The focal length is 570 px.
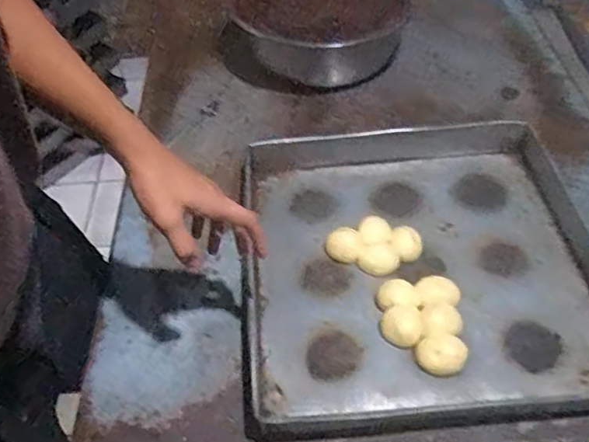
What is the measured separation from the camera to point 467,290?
790mm

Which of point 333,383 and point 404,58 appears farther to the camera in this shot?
point 404,58

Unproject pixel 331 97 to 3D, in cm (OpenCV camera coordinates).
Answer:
(6.9, -23.4, 107.7)

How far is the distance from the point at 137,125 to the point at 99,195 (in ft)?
5.051

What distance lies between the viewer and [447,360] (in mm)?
686

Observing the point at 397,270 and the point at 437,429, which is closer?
the point at 437,429

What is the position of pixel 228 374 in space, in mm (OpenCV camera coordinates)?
(-81, 190, 704)

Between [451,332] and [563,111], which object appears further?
[563,111]

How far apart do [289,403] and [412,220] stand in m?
0.342

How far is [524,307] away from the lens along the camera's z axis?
762 mm

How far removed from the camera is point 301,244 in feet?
2.730

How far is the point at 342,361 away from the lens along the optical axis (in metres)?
0.708

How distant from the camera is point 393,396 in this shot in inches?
26.25

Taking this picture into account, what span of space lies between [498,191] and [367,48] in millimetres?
361

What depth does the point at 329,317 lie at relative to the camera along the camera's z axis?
75.3 centimetres

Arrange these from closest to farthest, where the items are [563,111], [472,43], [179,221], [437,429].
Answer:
[179,221]
[437,429]
[563,111]
[472,43]

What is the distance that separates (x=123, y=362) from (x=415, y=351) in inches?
14.46

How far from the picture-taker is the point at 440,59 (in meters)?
1.129

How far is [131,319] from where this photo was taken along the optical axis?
2.508 feet

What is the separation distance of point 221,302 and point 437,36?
0.764 metres

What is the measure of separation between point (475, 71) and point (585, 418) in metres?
0.684

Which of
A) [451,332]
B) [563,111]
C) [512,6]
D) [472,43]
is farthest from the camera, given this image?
[512,6]

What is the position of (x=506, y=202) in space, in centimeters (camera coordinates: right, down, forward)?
(32.6, -2.9, 88.4)
